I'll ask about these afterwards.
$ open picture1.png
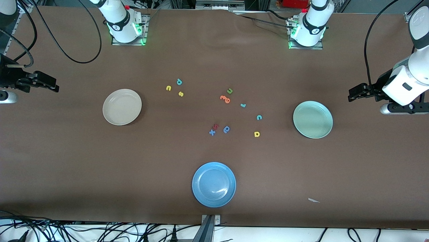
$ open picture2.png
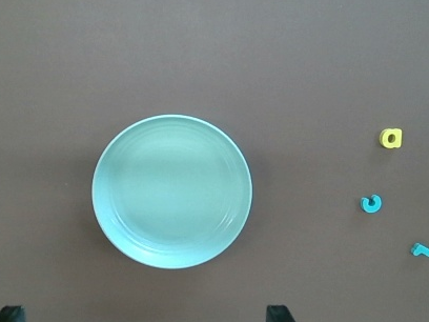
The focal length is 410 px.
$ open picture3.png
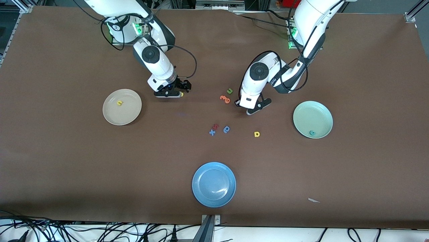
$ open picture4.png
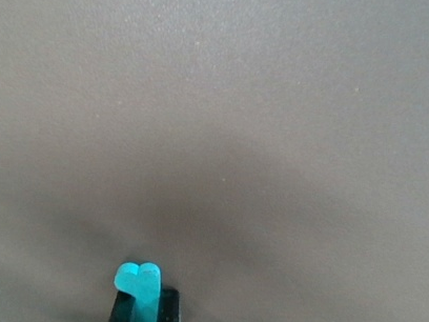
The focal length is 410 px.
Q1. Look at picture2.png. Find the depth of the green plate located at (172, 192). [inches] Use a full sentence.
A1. From the lens, the green plate located at (172, 192) is about 20.6 in away.

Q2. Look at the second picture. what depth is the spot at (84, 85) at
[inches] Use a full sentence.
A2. Seen from the camera, the spot at (84, 85) lies at a depth of 19.1 in.

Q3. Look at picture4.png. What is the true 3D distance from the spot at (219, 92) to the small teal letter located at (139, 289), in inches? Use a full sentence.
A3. Going straight from the spot at (219, 92) to the small teal letter located at (139, 289) covers 2.9 in.

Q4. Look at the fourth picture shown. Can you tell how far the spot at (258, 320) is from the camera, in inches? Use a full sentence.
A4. The spot at (258, 320) lies at roughly 6.2 in from the camera.

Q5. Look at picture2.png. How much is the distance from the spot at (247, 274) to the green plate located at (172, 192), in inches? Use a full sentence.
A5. The distance separating the spot at (247, 274) and the green plate located at (172, 192) is roughly 6.1 in.

